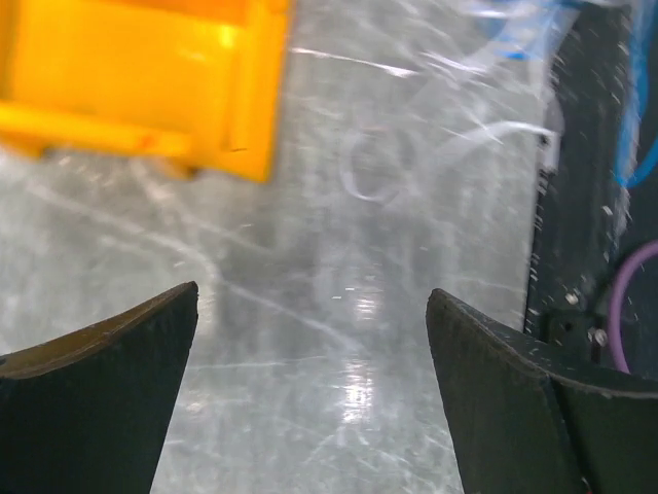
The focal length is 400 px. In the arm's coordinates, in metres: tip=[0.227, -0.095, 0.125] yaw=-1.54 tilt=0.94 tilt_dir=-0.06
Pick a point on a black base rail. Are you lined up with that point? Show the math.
Black base rail: pixel (586, 206)
Spot straight below the gripper: (296, 284)
Offset right in the picture: about 0.216 m
Offset up in the picture: about 0.059 m
Picture right, in the arm's axes = (cos(yaw), sin(yaw)) = (cos(-1.54), sin(-1.54)) = (0.031, -1.000)
Picture up, in the arm's axes = (-sin(yaw), cos(yaw)) = (1.000, 0.031)
Move = offset right * picture right + offset up * picture up = 0.216 * (0.031, -1.000) + 0.059 * (1.000, 0.031) = (0.066, -0.214) m
Goal = tip + move = (0.227, -0.095) + (0.066, -0.214) = (0.293, -0.309) m
Length of the move = sqrt(0.066^2 + (-0.214)^2) = 0.224 m
Lined up (within 0.02 m)? 0.224 >= 0.02, so no
